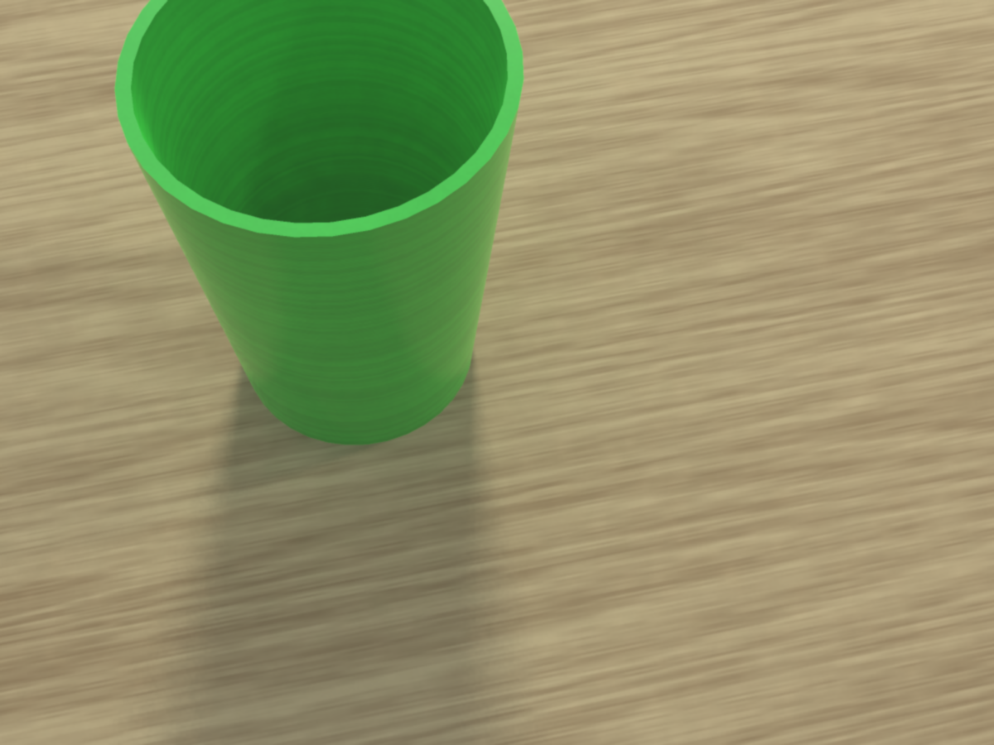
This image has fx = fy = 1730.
* **distant one of point [307, 246], point [466, 351]:** Point [466, 351].
* **distant one of point [773, 15], point [272, 37]:** Point [773, 15].
* **distant one of point [386, 28], point [501, 242]:** Point [501, 242].
* **viewer distance to the cup located at [331, 153]:** 38.9 cm.
* **point [310, 213] to the cup located at [331, 153] dist:** 1.9 cm.
* **distance from camera to point [310, 213]:** 40.2 cm.
